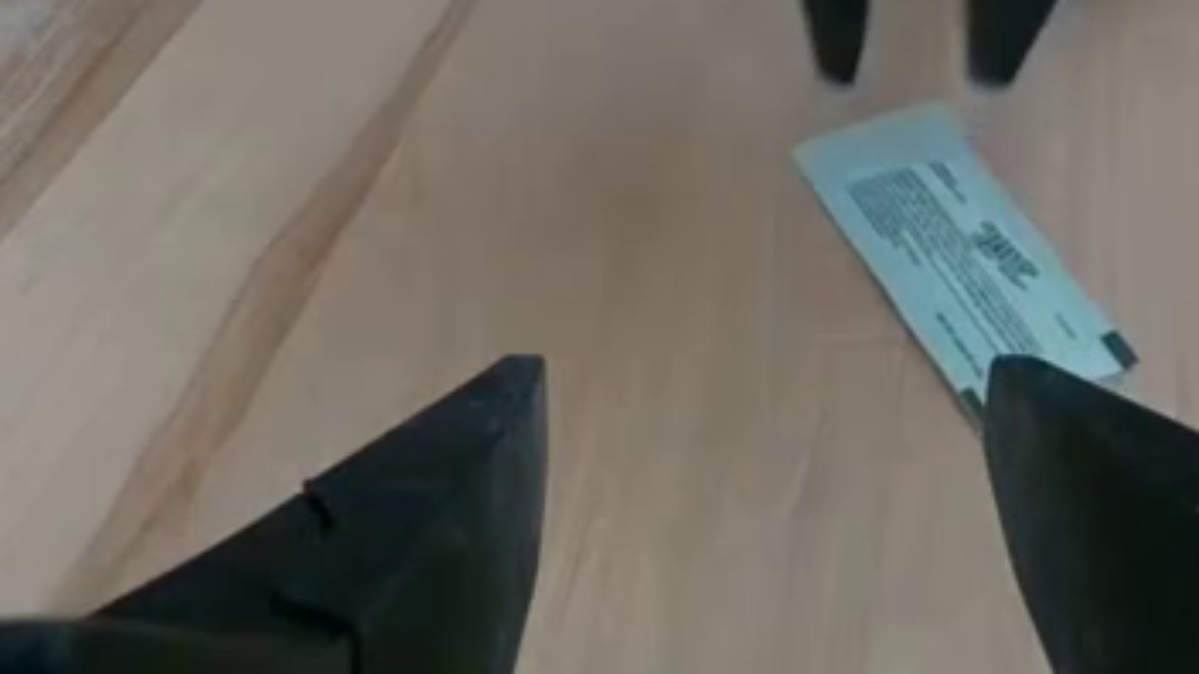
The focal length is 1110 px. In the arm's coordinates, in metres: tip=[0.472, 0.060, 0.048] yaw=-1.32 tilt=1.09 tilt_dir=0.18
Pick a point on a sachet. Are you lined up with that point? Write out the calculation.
Sachet: at (958, 257)
Spot straight below the gripper: (677, 607)
Gap right in the image ~ 0.051 m
Gap up in the image ~ 0.064 m
Image right, in the arm's axes = (cos(yaw), sin(yaw)) = (cos(-1.32), sin(-1.32)) = (0.248, -0.969)
Image up, in the arm's axes = (-sin(yaw), cos(yaw)) = (0.969, 0.248)
Move = gap right * image right + gap up * image up = 0.051 * (0.248, -0.969) + 0.064 * (0.969, 0.248) = (0.075, -0.034) m
New position = tip + move = (0.472, 0.060) + (0.075, -0.034) = (0.547, 0.026) m
Distance to move = sqrt(0.075**2 + (-0.034)**2) = 0.082 m
Lined up (within 0.02 m)? 0.082 >= 0.02, so no
